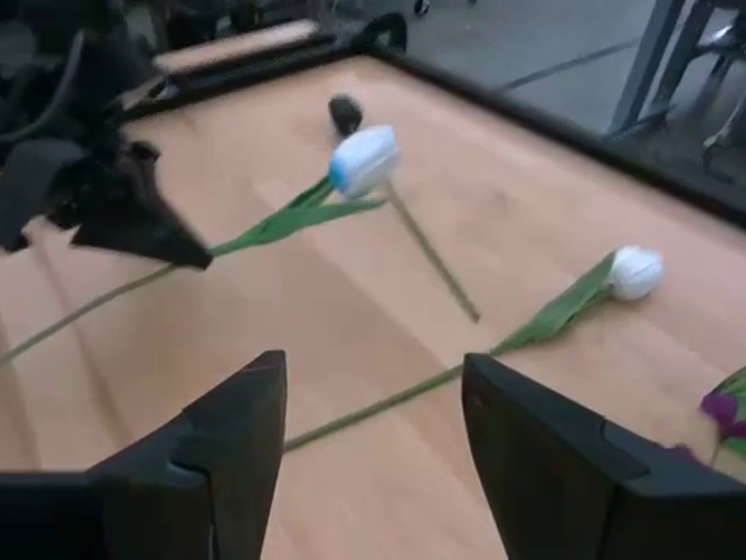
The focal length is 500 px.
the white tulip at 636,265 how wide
0.036 metres.

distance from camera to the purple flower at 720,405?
0.289 metres.

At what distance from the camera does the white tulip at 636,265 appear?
0.353 metres.

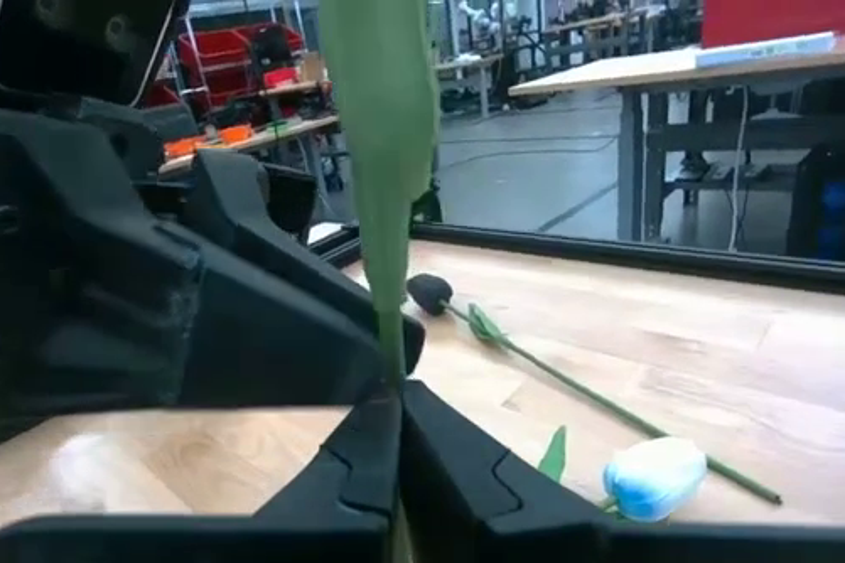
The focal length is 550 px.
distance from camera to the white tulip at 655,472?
0.253 metres.

